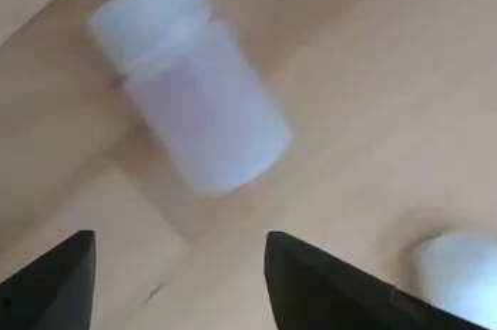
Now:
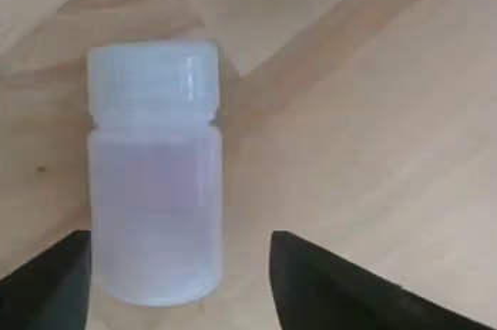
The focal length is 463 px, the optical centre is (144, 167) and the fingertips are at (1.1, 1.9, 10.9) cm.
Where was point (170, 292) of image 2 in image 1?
[240, 171]
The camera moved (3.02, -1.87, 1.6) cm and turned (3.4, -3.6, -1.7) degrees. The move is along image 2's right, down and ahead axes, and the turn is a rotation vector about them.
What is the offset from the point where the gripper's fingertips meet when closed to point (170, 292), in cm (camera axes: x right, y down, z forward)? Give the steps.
Same point in image 1: (240, 171)
Lens distortion: small
With the camera's turn undone = (240, 171) rotated by (-3.4, 3.6, 1.7) degrees = (270, 202)
Parallax in x = 270 - 170 = 100 px
Pixels from centre = 270 - 144 = 126 px
Depth = (focal length × move right - pixels from centre × move ahead) / parallax = (463 × 3.02 - 126 × 1.6) / 100 = (1398.26 - 201.6) / 100 = 1196.66 / 100 = 12.0 cm
Right of the camera = (x - centre x) × depth / focal length = (170 - 144) × 12.0 / 463 = 0.7 cm
Down from the camera = (y - centre y) × depth / focal length = (292 - 167) × 12.0 / 463 = 3.2 cm
Offset = (right, down, depth) - fingertips = (0.7, 3.2, 12.0) - (1.1, 1.9, 10.9) = (-0.4, 1.3, 1.1) cm
Is that point where the fingertips would close? maybe
